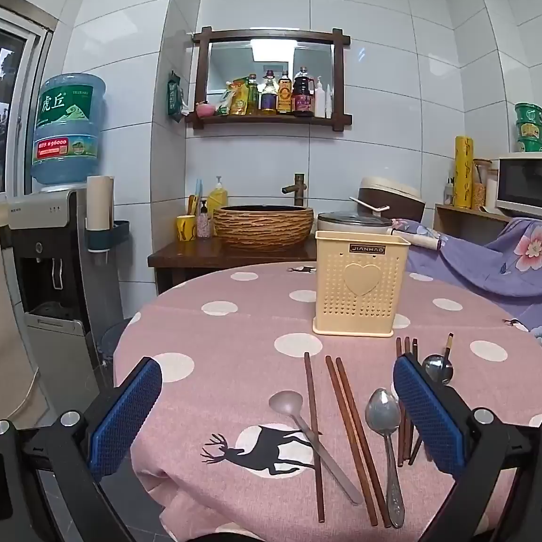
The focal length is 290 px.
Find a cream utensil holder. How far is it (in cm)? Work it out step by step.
Pixel: (360, 283)
Edge pixels: (316, 282), (401, 286)
Span in the image = √((401 - 316)² + (286 - 282)²) = 85 px
Physical span ≈ 13.0 cm
Distance from the camera = focal length · physical span / span in the image = 290 · 13.0 / 85 = 44.4 cm
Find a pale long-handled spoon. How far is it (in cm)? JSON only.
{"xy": [307, 433], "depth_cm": 25.0}
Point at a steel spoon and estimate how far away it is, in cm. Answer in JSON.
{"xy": [387, 443], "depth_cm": 23.1}
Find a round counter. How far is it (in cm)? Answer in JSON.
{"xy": [232, 335], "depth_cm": 44.4}
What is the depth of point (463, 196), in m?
1.150
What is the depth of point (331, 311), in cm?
44.2
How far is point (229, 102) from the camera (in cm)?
111.6
